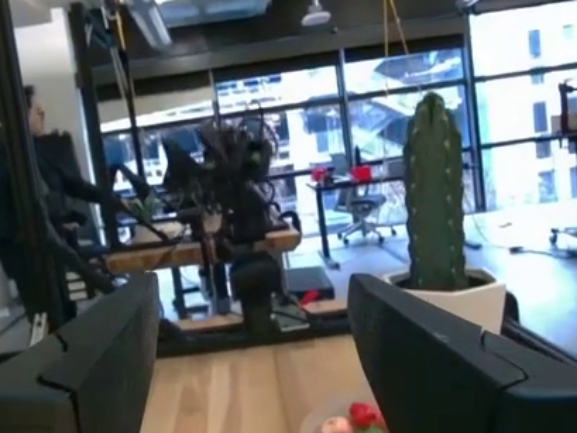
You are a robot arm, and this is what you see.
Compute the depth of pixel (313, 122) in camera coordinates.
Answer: 15.2 feet.
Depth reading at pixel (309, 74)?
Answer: 15.0 feet.
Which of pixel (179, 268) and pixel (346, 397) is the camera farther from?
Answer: Pixel (179, 268).
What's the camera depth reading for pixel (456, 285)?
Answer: 1.9 feet.
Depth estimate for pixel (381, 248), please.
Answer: 15.5 feet.
